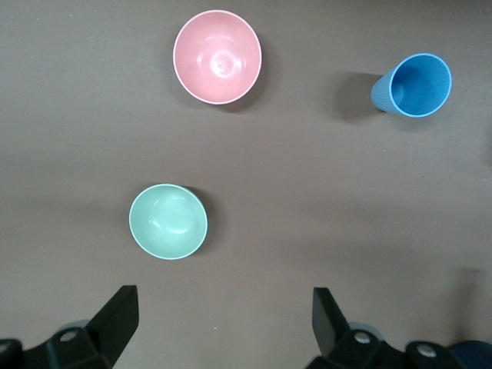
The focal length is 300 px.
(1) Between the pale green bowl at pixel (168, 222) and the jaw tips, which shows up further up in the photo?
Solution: In the photo, the pale green bowl at pixel (168, 222) appears further up.
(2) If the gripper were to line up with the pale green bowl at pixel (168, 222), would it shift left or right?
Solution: Left, I think.
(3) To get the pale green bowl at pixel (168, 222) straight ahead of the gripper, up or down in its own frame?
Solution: Go down.
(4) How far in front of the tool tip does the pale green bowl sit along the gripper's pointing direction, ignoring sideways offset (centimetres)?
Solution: The pale green bowl is 39.4 centimeters ahead.
